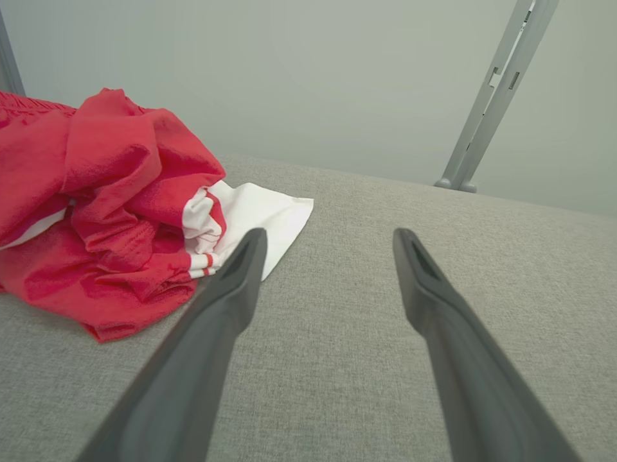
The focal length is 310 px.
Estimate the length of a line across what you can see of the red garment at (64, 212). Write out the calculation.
True size ≈ 12.9 cm
Edge pixels: (62, 314), (68, 107)
Size in the image = √((68 − 62)² + (314 − 107)²) = 207 px
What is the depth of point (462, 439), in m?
0.057
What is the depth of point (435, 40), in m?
0.597
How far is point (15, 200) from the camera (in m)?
0.161
